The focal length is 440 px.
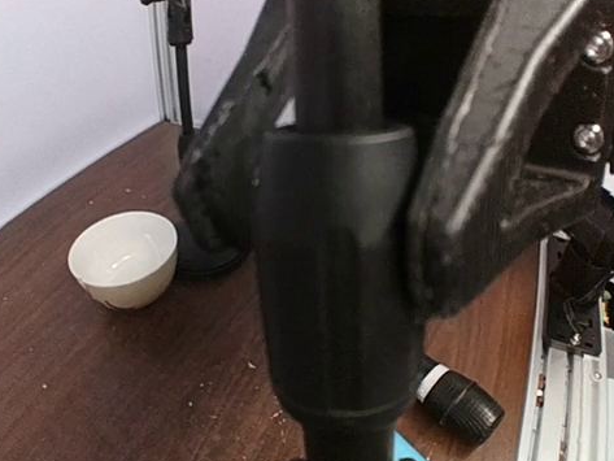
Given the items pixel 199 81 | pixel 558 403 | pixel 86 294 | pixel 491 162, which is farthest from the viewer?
pixel 199 81

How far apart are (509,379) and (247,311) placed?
26.9 centimetres

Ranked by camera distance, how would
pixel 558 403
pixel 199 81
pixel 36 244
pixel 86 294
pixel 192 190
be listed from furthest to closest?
1. pixel 199 81
2. pixel 36 244
3. pixel 86 294
4. pixel 558 403
5. pixel 192 190

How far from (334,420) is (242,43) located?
76.5 cm

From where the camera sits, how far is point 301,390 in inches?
2.38

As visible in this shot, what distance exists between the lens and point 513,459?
301mm

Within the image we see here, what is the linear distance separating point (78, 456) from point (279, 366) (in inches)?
13.67

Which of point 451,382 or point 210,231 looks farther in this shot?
point 451,382

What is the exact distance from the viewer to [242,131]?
7.5 cm

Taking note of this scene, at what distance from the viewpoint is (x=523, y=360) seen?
1.260 ft

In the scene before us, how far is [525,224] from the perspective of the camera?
0.197ft

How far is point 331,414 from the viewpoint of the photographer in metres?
0.060

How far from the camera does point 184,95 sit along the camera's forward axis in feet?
1.298

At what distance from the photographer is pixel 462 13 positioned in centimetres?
8.2

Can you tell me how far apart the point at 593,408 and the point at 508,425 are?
0.097 meters

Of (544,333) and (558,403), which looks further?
(544,333)

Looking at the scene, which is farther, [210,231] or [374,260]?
[210,231]

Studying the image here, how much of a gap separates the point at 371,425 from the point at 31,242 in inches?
23.75

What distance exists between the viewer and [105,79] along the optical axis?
2.273 feet

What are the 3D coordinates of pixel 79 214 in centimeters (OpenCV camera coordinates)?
(-32.5, -2.5, 57.0)

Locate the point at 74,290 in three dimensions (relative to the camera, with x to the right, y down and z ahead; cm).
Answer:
(-26.9, 6.5, 45.5)

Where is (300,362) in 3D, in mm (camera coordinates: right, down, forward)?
(-1, 19, 60)

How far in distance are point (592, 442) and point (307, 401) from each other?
38.8 centimetres
